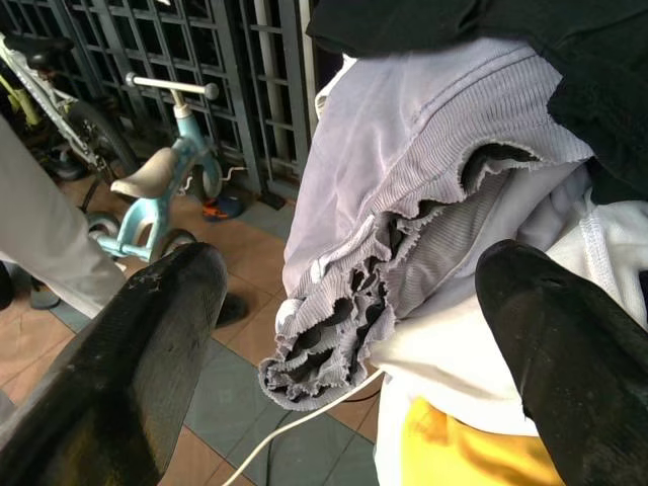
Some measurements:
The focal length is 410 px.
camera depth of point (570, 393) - 2.7 inches
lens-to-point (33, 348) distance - 38.3 inches
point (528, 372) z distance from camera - 3.2 inches
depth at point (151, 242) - 40.7 inches
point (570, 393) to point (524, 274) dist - 0.9 inches
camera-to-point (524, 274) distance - 3.3 inches
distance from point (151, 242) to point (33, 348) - 14.3 inches
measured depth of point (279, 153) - 47.2 inches
